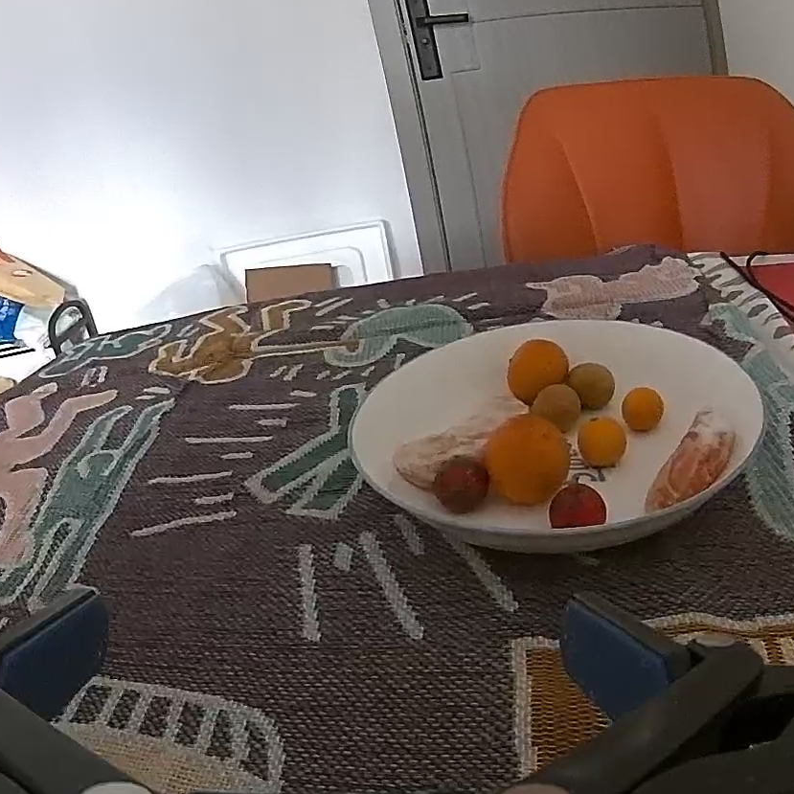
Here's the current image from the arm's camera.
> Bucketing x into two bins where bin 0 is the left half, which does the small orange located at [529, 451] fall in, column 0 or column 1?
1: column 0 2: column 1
2: column 1
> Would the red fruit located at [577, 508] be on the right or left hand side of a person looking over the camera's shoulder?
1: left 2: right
2: right
